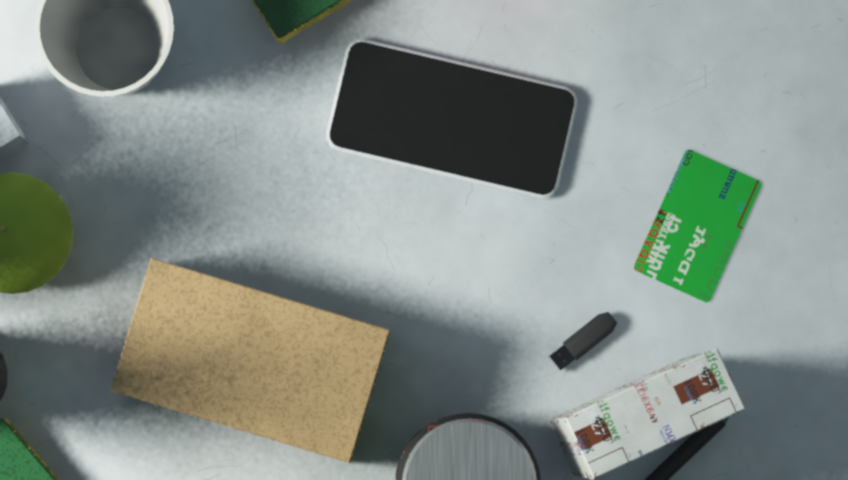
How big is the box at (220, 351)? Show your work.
Actual size ~ 15.5 cm
Edges: (130, 324), (370, 396)
Apparent size = sqrt((370 - 130)**2 + (396 - 324)**2) = 251 px
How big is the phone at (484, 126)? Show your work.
Actual size ~ 15.2 cm
Edges: (336, 91), (567, 146)
Apparent size = sqrt((567 - 336)**2 + (146 - 91)**2) = 237 px
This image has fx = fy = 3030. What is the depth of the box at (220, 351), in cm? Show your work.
Depth = focal length * actual size / apparent size = 3030 * 15.5 / 251 = 187.1 cm
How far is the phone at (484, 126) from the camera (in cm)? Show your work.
Depth = focal length * actual size / apparent size = 3030 * 15.2 / 237 = 194.3 cm
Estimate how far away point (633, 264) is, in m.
1.942
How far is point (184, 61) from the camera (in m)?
1.946
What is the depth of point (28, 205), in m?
1.872
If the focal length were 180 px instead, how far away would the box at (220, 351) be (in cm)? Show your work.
Depth = focal length * actual size / apparent size = 180 * 15.5 / 251 = 11.1 cm
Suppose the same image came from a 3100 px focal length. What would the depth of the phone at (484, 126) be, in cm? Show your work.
Depth = focal length * actual size / apparent size = 3100 * 15.2 / 237 = 198.8 cm
